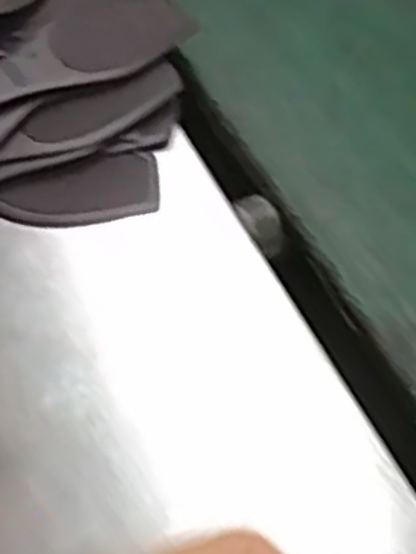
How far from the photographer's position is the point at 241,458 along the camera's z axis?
1.447 ft

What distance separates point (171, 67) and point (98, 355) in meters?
0.218

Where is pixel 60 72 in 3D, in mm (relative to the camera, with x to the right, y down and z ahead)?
(-94, -131, 567)

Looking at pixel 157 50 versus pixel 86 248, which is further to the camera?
pixel 157 50

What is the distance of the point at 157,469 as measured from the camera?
0.436m

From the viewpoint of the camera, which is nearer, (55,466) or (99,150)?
(55,466)

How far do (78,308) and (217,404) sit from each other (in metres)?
0.094

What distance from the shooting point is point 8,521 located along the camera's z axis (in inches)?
16.82

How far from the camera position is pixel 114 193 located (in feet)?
1.780

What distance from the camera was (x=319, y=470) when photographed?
0.443 meters

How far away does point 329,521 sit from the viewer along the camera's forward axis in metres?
0.424

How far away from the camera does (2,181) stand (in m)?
0.534

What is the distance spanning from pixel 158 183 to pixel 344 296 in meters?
0.130

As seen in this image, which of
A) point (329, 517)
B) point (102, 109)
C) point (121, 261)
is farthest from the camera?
point (102, 109)

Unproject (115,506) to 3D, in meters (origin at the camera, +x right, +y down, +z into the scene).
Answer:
(-0.043, 0.107, 0.423)

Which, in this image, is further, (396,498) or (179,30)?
(179,30)

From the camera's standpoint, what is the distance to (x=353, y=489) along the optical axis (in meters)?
0.439

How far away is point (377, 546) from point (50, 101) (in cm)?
32.3

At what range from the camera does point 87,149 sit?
55.4 cm

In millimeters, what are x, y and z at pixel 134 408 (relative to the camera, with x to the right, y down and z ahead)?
(-38, 67, 457)

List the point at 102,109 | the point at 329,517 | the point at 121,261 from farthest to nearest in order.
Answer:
the point at 102,109
the point at 121,261
the point at 329,517

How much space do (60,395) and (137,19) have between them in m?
0.288

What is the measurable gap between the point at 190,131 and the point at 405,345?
0.645 ft
